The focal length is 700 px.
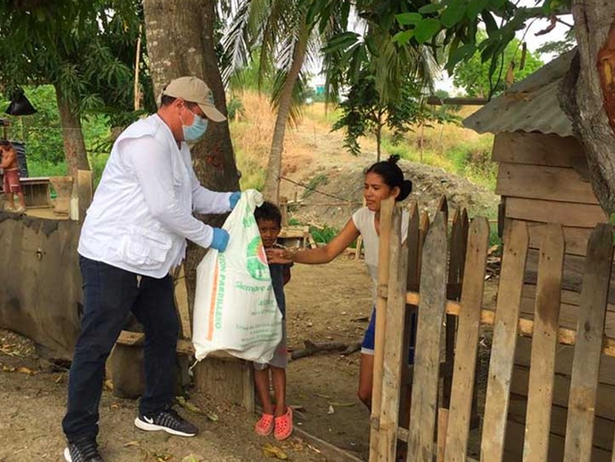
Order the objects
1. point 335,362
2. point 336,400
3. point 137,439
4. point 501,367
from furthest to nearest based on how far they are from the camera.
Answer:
point 335,362 > point 336,400 > point 137,439 > point 501,367

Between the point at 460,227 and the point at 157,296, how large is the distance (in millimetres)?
1866

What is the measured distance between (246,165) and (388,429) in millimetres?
22230

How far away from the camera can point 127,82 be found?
14.2m

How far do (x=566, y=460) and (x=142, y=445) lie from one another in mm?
1935

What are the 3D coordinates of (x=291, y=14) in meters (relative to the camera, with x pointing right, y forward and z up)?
(-0.29, 12.97, 4.04)

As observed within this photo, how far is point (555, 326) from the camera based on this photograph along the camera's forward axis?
8.84 ft

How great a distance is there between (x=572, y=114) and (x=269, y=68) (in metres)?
12.6

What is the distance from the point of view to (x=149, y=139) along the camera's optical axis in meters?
2.99

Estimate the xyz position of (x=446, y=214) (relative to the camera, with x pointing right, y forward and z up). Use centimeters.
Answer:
(63, 318, 8)

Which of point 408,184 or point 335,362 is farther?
point 335,362

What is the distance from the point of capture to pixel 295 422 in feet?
15.8

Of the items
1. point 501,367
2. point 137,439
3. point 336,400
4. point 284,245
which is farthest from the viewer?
point 284,245

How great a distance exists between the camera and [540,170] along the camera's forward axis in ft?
13.6

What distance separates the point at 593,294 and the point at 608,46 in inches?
42.3

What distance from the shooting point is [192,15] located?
384 centimetres

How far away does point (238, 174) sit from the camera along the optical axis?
417 cm

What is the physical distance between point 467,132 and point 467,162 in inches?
147

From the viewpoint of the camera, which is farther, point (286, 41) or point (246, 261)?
point (286, 41)

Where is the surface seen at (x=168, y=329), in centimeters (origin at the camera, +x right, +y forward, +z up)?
(-69, 346, -49)

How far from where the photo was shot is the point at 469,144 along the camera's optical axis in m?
25.8

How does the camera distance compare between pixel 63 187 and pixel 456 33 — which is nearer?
pixel 456 33

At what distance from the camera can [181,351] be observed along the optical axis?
3.83 m
